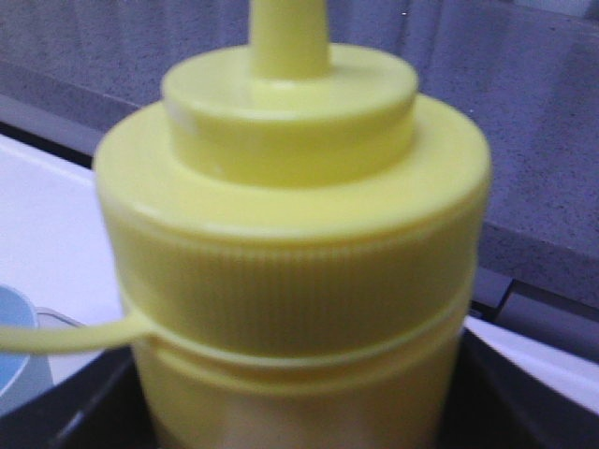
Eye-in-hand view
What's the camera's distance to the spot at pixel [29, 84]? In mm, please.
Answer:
Roughly 446 millimeters.
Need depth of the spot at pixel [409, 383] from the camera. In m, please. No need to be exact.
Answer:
About 0.07 meters.
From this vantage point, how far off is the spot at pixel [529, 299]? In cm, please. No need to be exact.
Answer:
35 centimeters from the camera.
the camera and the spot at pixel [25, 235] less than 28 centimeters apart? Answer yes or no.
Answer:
no
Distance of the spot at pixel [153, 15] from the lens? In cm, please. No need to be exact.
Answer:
Close to 57 centimeters.
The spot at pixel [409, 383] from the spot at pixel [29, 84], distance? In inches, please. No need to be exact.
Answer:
About 19 inches.
